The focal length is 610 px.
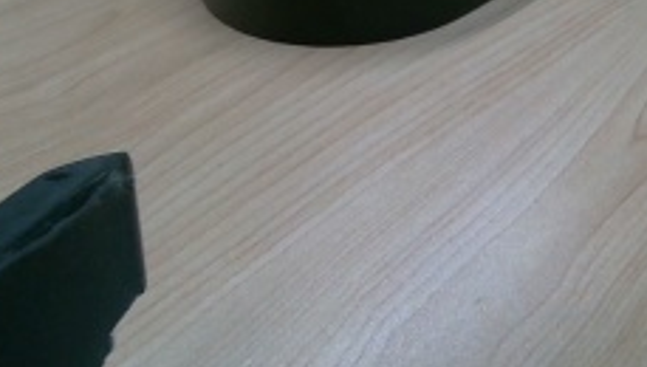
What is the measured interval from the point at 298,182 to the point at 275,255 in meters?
0.030

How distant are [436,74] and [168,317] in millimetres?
131

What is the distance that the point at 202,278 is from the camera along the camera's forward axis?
0.177 meters

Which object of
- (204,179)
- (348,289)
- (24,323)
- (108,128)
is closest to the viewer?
(24,323)

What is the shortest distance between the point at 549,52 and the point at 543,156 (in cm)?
6.1

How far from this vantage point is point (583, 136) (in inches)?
7.83

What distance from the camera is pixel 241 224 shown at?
0.190 meters

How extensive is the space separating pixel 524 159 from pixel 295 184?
75 millimetres

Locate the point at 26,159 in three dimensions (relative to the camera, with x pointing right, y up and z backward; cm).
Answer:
(-10.3, 0.9, -22.2)

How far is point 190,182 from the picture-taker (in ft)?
0.674

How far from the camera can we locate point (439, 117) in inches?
8.44

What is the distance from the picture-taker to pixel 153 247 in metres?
0.188

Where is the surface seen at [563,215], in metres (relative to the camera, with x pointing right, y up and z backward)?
(0.071, -0.010, -0.177)

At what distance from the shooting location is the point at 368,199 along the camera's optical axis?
191mm

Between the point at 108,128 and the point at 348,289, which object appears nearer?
the point at 348,289

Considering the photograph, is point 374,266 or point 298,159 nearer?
point 374,266

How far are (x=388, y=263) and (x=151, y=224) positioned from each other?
7.5 centimetres

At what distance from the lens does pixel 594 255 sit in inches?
6.53

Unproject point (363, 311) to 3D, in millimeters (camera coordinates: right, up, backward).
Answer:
(11, -34, -163)

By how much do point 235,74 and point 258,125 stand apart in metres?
0.036

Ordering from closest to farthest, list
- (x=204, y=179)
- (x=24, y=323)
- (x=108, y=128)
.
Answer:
(x=24, y=323), (x=204, y=179), (x=108, y=128)

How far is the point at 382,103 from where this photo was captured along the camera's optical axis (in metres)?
0.224

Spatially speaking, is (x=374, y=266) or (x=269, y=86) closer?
(x=374, y=266)
